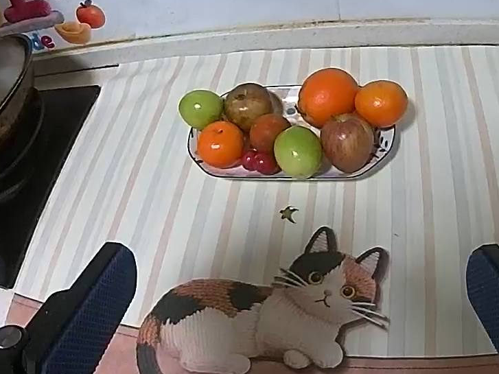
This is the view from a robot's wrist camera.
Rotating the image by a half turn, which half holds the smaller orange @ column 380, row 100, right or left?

left

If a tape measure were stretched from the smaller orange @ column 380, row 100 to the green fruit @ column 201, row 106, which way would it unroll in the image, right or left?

left

